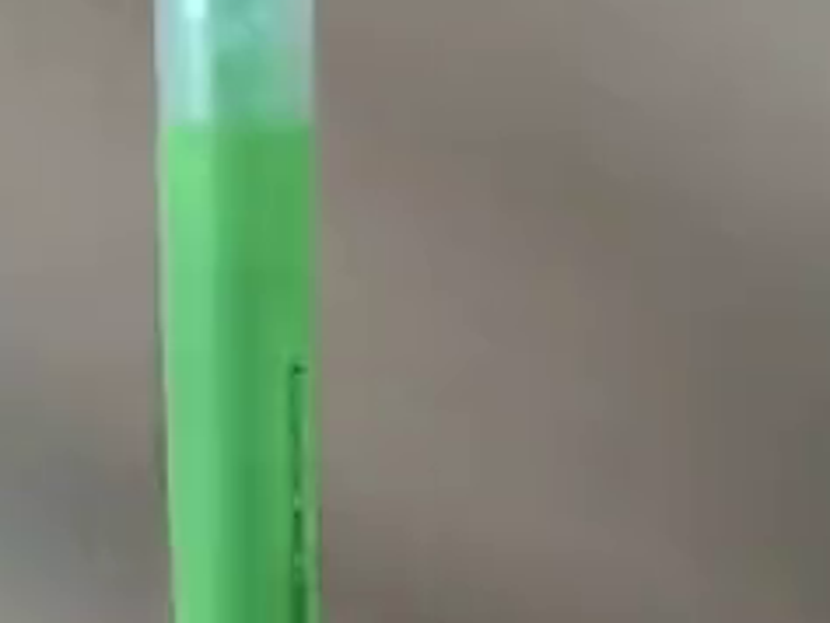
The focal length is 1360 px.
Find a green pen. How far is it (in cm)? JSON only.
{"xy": [243, 379], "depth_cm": 13.0}
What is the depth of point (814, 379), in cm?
49.0
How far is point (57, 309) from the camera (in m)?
0.543
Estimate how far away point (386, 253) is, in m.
0.518
